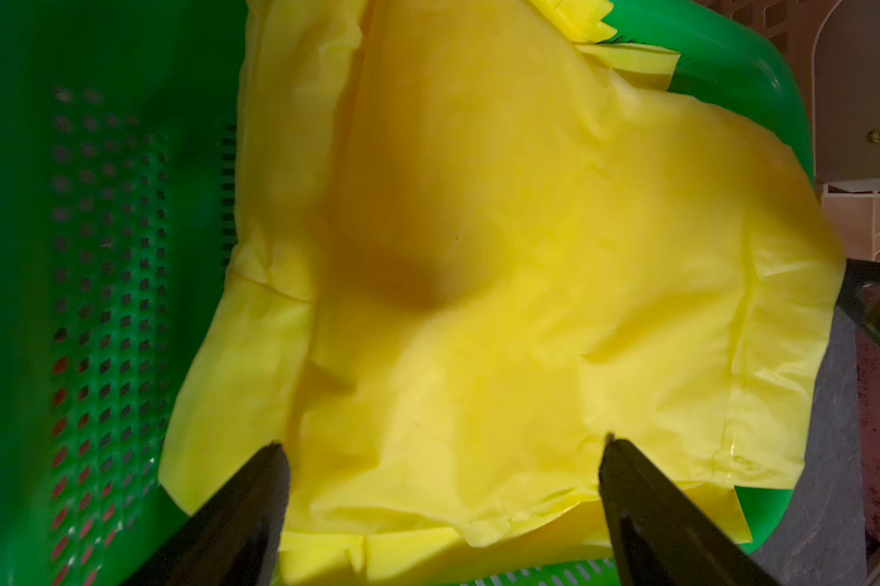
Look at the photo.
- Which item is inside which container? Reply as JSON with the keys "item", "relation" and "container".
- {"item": "yellow plastic-like sheet", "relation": "in", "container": "green basket"}
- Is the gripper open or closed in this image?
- It is open.
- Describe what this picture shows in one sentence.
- Two dark gripper fingers reach over a crumpled, folded yellow sheet of plastic-like material lying in a green plastic basket with perforated sides.
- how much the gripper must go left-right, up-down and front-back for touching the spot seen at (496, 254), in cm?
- You'd move 1.8 centimeters to the right, 1.9 centimeters up and 6.1 centimeters forward.
